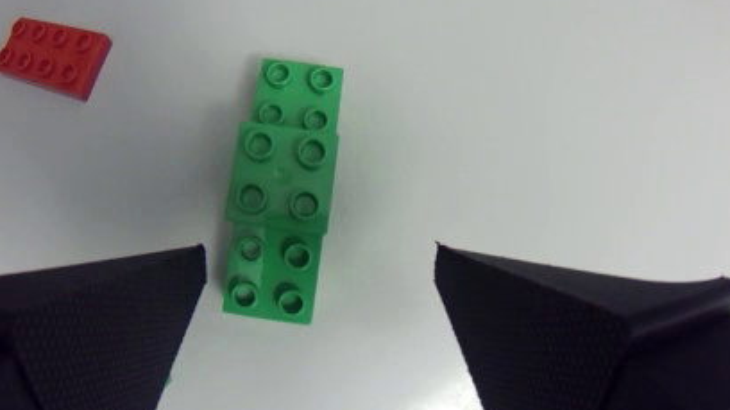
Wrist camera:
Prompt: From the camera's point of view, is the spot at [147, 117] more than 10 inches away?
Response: no

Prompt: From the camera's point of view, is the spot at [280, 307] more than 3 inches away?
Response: yes

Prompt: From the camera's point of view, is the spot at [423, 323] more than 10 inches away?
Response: no

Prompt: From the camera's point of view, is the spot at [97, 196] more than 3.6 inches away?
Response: yes

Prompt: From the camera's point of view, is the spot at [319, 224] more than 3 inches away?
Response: yes

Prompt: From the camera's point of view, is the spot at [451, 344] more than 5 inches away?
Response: yes

